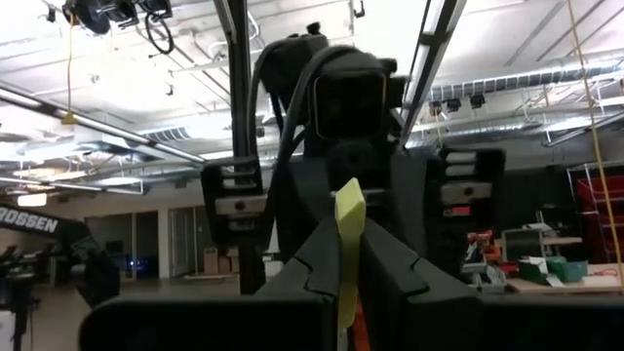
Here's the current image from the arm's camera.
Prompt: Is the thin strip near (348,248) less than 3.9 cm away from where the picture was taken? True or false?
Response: false

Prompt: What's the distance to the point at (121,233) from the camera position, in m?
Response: 5.205 m

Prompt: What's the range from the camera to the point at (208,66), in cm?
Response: 328.0 cm

